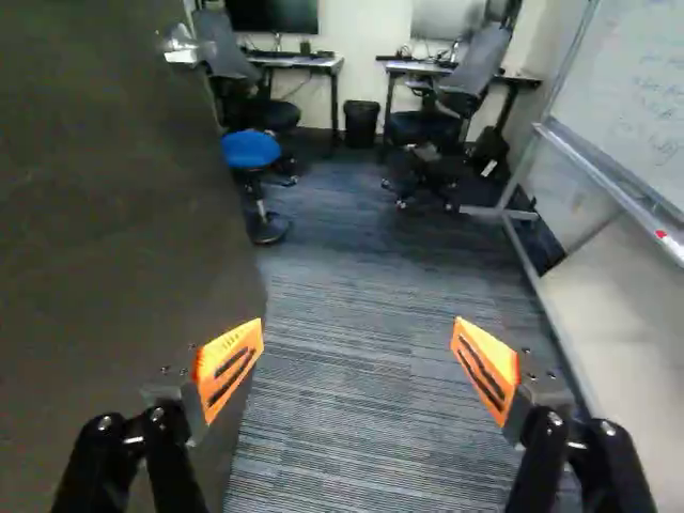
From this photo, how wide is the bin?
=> 0.31 m
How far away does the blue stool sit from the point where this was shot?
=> 1.26 m
